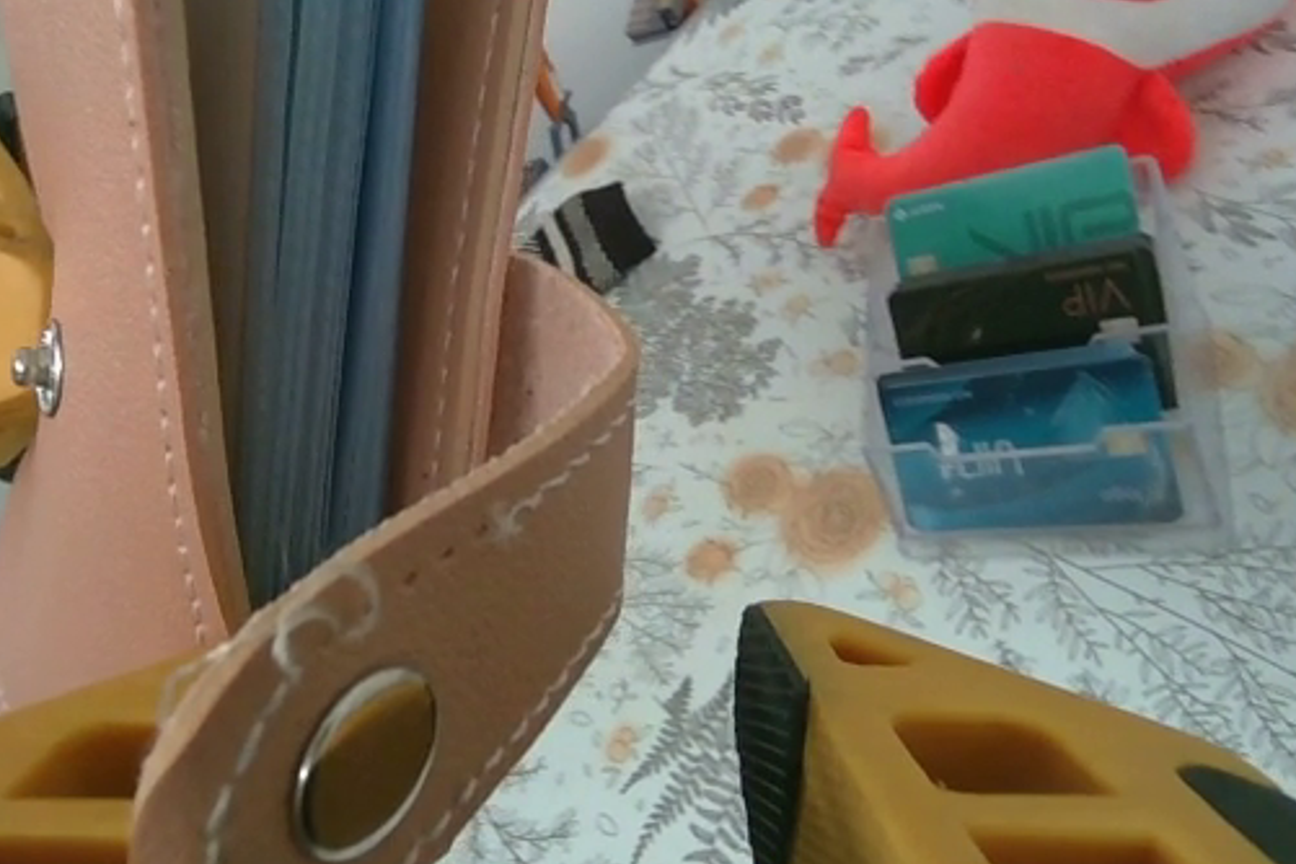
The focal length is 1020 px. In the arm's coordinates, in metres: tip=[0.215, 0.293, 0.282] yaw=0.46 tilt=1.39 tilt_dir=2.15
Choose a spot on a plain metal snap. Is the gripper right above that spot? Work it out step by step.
Plain metal snap: pixel (368, 759)
Going straight down, the gripper lands at: (557, 656)
Gap right in the picture: about -0.001 m
Gap up in the picture: about -0.018 m
Picture right, in the arm's axes = (cos(yaw), sin(yaw)) = (cos(0.46), sin(0.46)) = (0.896, 0.444)
Picture up, in the arm's axes = (-sin(yaw), cos(yaw)) = (-0.444, 0.896)
Move = gap right * picture right + gap up * picture up = -0.001 * (0.896, 0.444) + (-0.018) * (-0.444, 0.896) = (0.007, -0.017) m
Goal = tip + move = (0.215, 0.293) + (0.007, -0.017) = (0.222, 0.276) m
Distance to move = sqrt(0.007^2 + (-0.017)^2) = 0.018 m
Lined up (within 0.02 m)? 0.018 < 0.02, so yes
